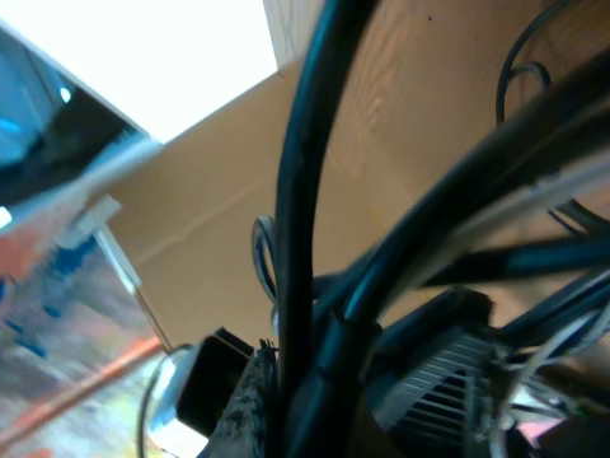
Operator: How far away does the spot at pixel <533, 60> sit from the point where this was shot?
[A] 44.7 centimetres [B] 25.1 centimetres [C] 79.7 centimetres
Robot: [B]
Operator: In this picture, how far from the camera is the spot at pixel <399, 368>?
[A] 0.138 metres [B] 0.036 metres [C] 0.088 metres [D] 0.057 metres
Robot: [A]
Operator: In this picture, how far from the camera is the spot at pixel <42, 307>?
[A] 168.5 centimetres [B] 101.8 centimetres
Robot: [B]
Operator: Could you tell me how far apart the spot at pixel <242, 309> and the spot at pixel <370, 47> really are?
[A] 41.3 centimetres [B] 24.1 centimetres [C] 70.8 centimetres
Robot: [C]
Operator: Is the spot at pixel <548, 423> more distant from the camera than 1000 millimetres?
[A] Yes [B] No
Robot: [B]
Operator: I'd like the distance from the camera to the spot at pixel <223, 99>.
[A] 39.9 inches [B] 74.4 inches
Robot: [A]
